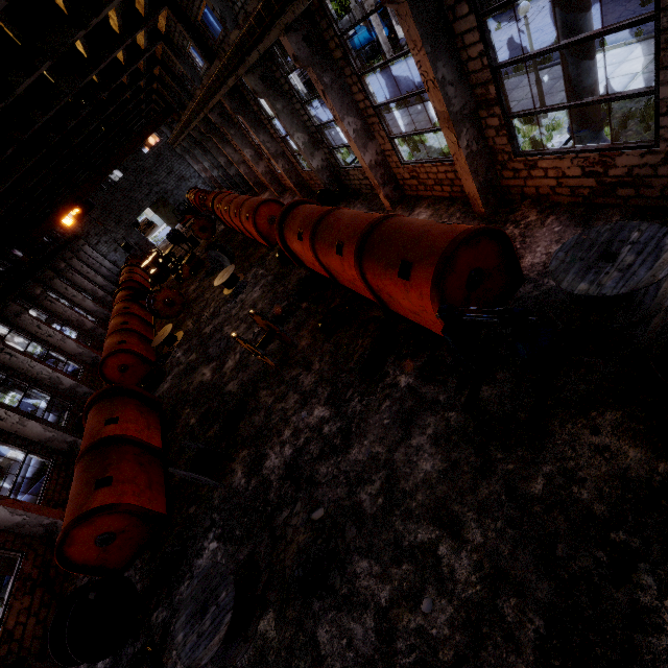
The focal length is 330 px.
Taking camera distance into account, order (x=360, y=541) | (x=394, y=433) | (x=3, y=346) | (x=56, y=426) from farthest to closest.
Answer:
(x=3, y=346), (x=56, y=426), (x=394, y=433), (x=360, y=541)

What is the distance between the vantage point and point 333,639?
18.0ft

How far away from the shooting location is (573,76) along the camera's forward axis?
698cm

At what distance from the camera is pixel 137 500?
9.41 meters

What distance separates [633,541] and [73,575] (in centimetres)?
1493

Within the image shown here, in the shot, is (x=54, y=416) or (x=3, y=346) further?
(x=54, y=416)

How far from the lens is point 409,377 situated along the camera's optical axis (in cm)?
788

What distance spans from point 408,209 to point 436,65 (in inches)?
216

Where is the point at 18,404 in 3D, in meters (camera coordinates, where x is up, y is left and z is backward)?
(-3.22, 14.44, -15.27)

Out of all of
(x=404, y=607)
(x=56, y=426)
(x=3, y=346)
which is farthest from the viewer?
(x=3, y=346)

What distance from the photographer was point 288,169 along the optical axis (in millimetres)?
19375

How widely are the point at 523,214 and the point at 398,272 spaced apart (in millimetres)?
4120

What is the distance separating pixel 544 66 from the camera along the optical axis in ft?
45.2

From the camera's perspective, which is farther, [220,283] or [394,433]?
[220,283]

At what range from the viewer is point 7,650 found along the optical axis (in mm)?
8695

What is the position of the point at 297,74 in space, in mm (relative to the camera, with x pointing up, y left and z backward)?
(37688, 5232, -48531)

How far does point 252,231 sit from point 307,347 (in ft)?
35.2

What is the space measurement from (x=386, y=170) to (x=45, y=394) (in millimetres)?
19797

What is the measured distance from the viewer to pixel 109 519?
28.9 feet

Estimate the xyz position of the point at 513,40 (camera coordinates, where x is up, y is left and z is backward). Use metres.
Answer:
(15.59, -9.50, -17.72)

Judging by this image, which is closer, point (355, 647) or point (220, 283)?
point (355, 647)

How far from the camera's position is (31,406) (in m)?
32.1

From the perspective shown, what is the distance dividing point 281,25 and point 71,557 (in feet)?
50.5
